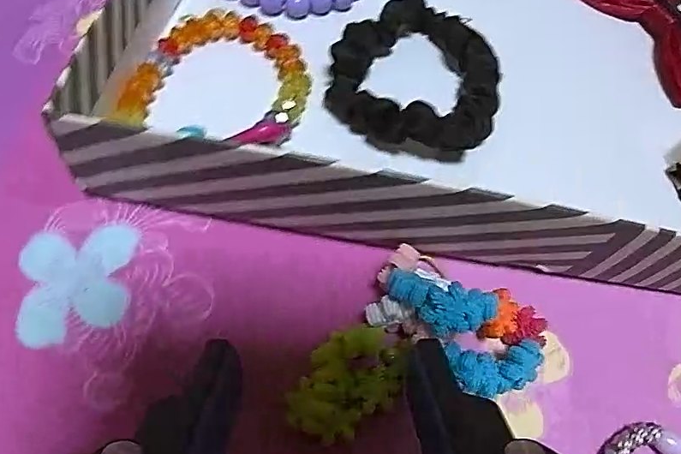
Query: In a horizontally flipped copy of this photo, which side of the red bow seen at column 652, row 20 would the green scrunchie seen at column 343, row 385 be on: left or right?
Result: right
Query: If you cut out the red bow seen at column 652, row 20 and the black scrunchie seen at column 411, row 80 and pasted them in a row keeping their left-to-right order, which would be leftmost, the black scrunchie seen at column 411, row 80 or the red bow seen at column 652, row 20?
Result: the black scrunchie
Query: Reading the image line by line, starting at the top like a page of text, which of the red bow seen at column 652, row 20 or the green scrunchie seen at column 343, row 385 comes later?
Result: the green scrunchie
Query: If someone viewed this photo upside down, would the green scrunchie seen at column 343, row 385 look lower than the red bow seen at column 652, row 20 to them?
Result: no
